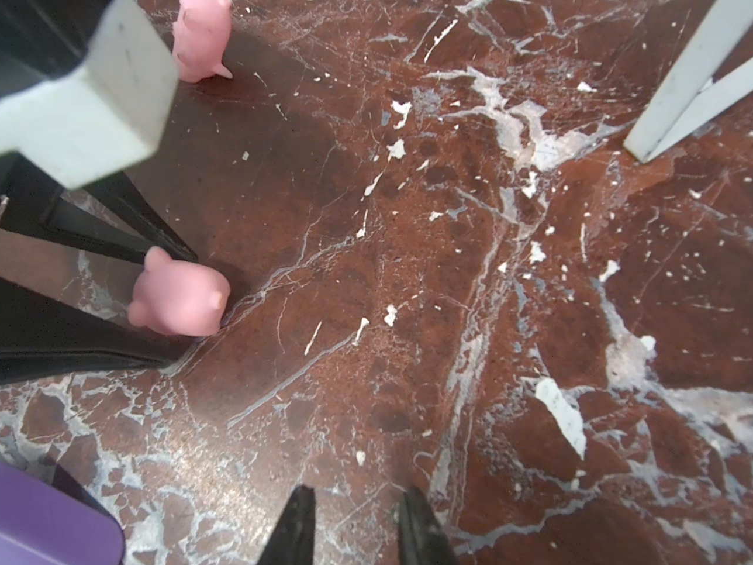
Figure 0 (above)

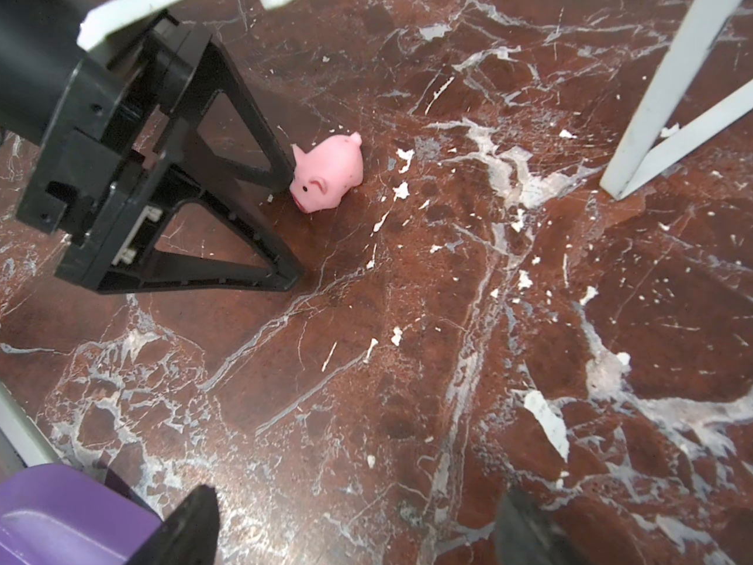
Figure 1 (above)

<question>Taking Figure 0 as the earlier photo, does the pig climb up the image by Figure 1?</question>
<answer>yes</answer>
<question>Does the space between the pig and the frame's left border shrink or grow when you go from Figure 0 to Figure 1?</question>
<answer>grow</answer>
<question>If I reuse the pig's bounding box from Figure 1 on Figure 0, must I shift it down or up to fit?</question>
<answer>down</answer>
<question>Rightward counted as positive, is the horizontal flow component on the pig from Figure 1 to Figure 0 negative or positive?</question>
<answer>negative</answer>
